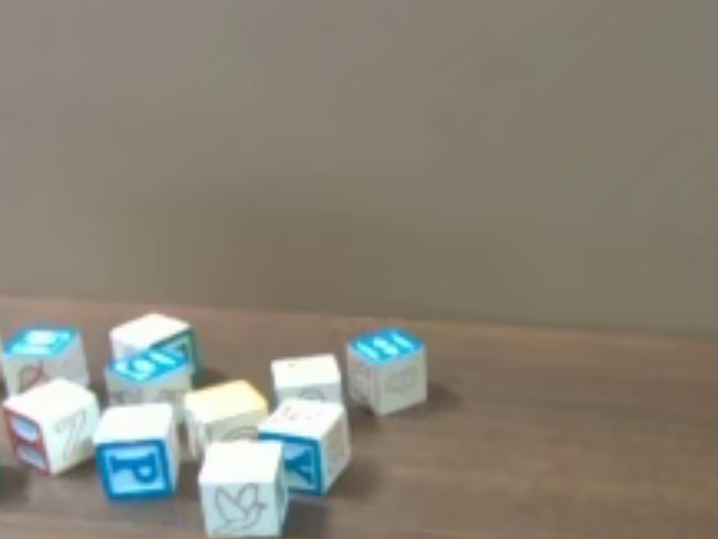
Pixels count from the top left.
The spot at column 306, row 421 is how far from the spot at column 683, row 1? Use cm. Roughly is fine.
28 centimetres

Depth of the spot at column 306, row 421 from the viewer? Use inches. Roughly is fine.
19 inches

